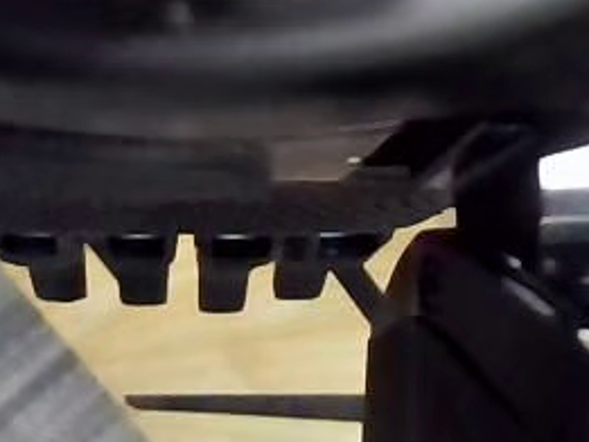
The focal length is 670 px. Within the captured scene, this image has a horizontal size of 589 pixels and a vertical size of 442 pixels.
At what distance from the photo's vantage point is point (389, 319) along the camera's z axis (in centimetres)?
7.7

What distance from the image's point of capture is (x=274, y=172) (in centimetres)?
6.4

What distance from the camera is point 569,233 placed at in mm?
60

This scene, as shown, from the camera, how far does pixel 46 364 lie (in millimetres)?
607

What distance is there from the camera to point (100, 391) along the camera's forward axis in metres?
0.633

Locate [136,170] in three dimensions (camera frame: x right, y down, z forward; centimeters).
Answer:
(-1.4, -0.4, 6.0)

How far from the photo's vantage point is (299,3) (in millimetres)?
47

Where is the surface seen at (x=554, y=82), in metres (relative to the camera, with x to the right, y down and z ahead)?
(0.018, -0.009, 0.053)

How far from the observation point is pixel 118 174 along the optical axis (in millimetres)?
61

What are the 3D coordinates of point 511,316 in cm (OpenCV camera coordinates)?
(1.7, 0.8, 5.5)

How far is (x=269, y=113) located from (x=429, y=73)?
0.036ft

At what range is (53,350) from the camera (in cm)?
61.3

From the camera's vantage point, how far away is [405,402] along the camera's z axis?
0.069 meters

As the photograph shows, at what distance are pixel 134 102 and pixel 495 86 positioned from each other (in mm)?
25
